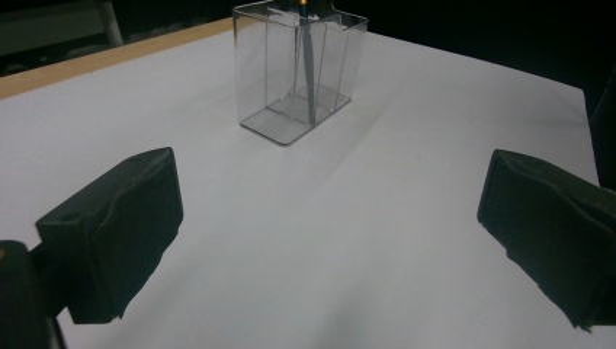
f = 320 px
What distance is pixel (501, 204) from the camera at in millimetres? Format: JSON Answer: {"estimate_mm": 78}
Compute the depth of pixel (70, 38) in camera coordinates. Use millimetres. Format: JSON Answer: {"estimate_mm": 1490}
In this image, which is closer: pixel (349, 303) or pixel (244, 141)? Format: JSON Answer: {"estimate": "pixel (349, 303)"}
